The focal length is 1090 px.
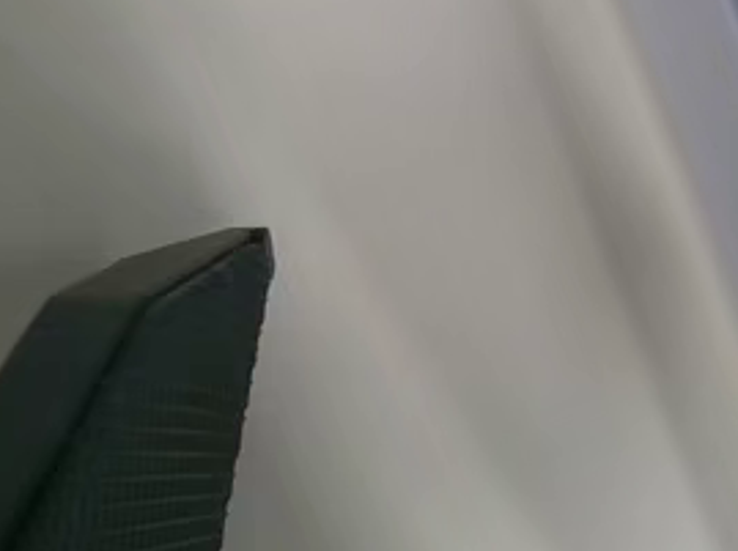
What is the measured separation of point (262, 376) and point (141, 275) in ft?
0.079

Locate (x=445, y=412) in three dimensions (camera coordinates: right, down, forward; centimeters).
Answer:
(0.8, 1.4, 11.5)

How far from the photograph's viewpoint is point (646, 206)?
5.55 inches

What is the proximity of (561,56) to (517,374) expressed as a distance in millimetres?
45

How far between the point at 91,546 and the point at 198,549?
0.070 feet

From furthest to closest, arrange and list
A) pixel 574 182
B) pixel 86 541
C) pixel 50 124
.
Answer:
pixel 574 182 > pixel 50 124 > pixel 86 541

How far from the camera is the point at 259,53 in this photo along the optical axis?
0.115 m

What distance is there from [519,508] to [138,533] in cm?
5.3

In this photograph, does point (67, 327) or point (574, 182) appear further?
point (574, 182)

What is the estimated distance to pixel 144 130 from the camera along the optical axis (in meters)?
0.106

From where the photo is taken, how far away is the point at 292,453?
0.105 metres

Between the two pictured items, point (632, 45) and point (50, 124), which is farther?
point (632, 45)

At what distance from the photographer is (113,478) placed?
2.78 inches

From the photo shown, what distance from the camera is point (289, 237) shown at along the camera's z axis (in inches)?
4.39

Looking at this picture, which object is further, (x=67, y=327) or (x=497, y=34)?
(x=497, y=34)

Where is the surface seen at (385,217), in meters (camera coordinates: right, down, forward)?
(0.002, -0.006, 0.118)

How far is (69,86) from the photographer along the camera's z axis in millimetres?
103

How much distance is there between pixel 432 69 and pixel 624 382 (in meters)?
0.044

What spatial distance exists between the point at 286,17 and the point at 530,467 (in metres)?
0.056

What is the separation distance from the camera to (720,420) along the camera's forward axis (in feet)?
0.449

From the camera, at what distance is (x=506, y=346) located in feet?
0.400

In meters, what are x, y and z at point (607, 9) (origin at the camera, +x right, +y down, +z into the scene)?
(0.034, -0.038, 0.149)

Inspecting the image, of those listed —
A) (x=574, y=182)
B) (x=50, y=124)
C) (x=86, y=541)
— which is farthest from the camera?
(x=574, y=182)
